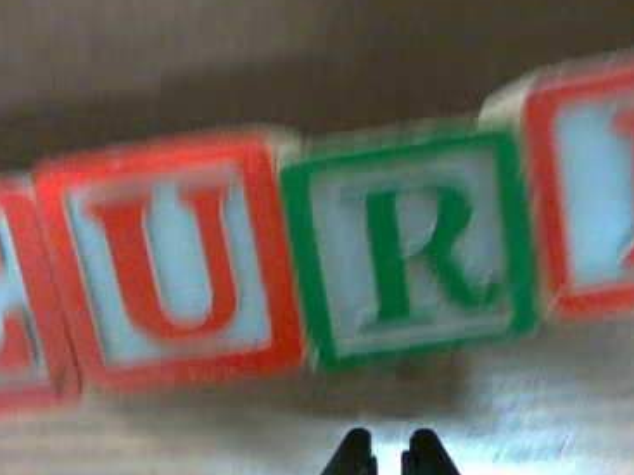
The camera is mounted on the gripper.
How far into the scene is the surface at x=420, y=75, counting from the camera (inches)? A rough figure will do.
4
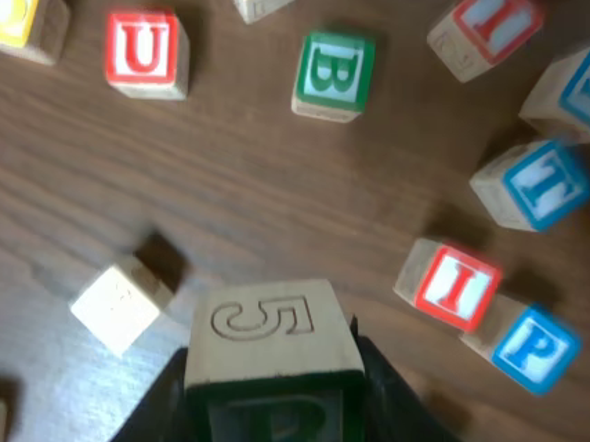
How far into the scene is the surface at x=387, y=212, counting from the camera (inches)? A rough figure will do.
9
